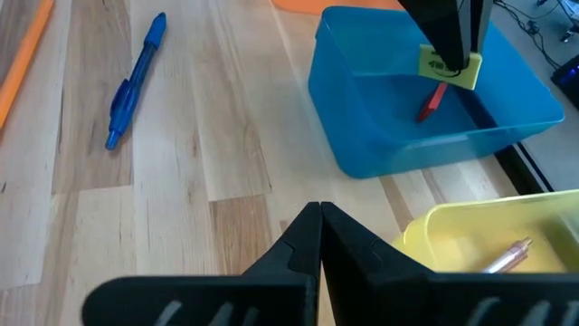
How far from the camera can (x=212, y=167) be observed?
206 millimetres

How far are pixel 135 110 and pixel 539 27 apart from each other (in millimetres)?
3516

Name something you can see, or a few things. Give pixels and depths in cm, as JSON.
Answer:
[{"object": "yellow-green eraser", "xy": [469, 76], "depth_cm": 15.7}, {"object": "red stick", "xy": [433, 101], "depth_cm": 27.1}]

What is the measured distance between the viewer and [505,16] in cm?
252.6

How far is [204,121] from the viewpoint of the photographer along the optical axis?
222 mm

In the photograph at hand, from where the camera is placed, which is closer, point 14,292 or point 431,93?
point 14,292

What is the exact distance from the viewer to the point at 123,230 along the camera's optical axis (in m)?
0.171

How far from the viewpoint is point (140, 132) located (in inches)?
8.04

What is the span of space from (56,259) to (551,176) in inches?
15.19

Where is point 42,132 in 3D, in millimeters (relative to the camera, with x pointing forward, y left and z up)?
(186, 162, 20)

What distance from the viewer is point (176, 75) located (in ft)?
0.774

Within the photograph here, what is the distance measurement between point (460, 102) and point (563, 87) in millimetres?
2630

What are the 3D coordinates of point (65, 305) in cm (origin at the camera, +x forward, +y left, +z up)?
(14.8, 11.7, -7.2)

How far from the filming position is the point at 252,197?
203 millimetres

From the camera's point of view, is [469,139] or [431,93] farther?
[431,93]

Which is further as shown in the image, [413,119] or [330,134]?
[413,119]

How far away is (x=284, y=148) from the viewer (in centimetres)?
23.0

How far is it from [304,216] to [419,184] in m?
0.188
